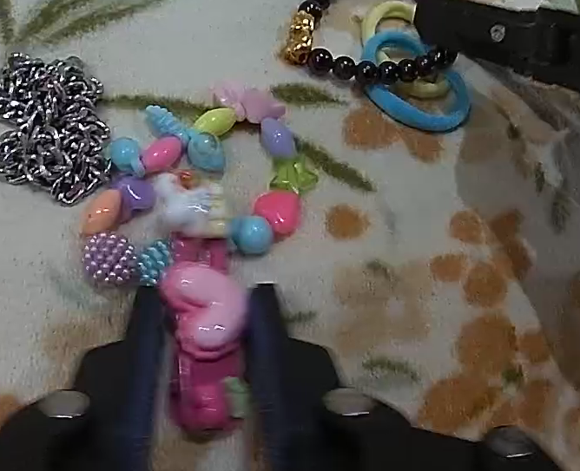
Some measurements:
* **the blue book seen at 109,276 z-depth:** Not in the image
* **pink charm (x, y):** 201,336
